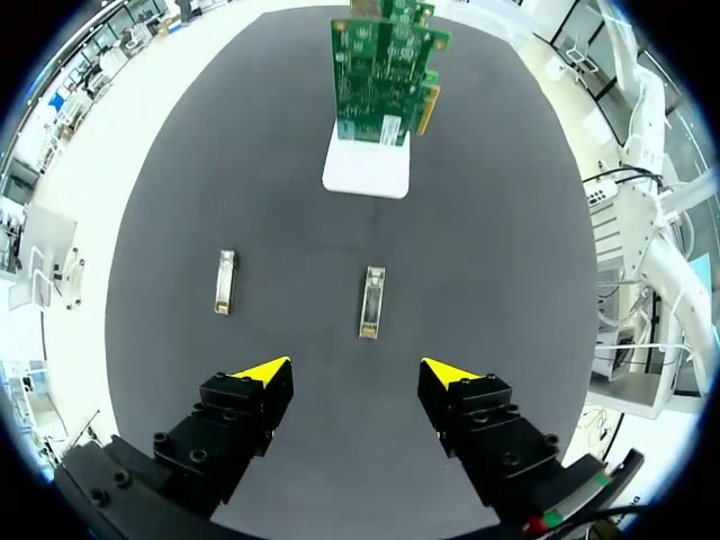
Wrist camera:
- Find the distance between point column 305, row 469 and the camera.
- 6.6 in
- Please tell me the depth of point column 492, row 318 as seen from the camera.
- 7.8 in
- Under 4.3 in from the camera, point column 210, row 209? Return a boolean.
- false
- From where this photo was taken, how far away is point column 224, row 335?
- 7.3 in
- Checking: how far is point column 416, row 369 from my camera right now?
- 7.4 in
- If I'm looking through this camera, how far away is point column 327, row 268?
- 7.9 in
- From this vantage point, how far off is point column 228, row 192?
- 8.1 in
